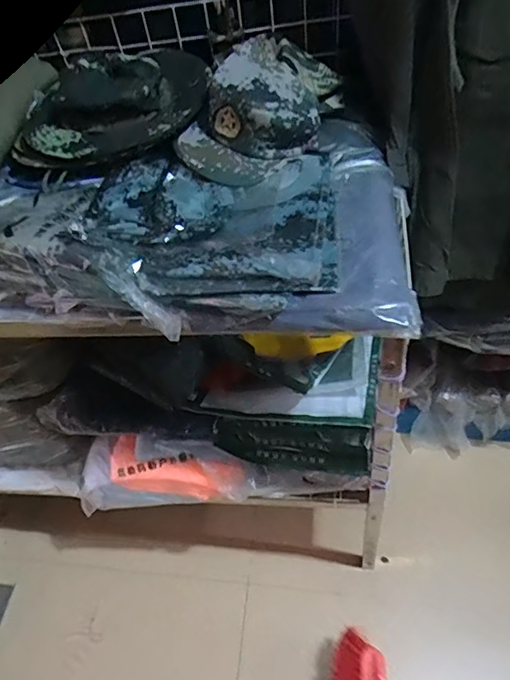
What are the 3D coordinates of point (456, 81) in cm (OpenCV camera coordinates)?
(31.2, -40.0, 78.7)

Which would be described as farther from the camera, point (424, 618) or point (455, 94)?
point (424, 618)

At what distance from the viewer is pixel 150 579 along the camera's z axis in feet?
3.842

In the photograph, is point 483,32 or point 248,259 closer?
point 248,259

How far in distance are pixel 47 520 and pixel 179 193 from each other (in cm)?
97.2

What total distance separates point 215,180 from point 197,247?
153 millimetres

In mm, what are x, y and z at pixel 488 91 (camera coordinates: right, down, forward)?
(362, -387, 790)

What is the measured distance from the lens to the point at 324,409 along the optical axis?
2.944 ft

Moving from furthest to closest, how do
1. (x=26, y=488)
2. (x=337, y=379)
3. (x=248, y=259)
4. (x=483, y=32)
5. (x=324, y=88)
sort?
(x=26, y=488), (x=337, y=379), (x=324, y=88), (x=483, y=32), (x=248, y=259)

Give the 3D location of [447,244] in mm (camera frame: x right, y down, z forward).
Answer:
(352, -175, 927)

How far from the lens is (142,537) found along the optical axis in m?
1.269

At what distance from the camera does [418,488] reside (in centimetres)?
134.7

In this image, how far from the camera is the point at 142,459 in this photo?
3.135 feet

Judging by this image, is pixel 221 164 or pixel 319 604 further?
pixel 319 604

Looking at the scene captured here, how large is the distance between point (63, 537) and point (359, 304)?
1.053 metres

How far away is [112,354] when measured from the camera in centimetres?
88.6

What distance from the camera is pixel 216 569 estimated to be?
118.8 centimetres

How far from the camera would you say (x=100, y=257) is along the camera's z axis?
2.111ft

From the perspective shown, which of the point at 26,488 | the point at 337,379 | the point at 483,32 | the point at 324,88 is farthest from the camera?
the point at 26,488

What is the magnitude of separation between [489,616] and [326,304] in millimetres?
980

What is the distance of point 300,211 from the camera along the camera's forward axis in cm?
69.3

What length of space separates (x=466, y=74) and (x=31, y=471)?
3.626 ft

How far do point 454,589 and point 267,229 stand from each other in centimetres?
100.2
